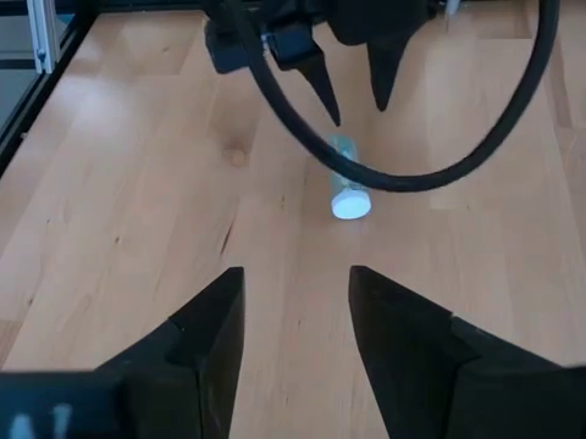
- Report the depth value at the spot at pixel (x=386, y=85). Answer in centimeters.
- 29.0 cm
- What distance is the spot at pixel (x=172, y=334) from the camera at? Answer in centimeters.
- 6.4 cm
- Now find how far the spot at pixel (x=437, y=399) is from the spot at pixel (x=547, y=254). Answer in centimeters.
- 24.0 cm
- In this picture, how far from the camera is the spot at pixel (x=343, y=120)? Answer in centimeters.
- 33.8 cm
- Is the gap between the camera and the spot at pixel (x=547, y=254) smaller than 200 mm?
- No
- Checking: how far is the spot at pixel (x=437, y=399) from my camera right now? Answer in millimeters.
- 70 mm
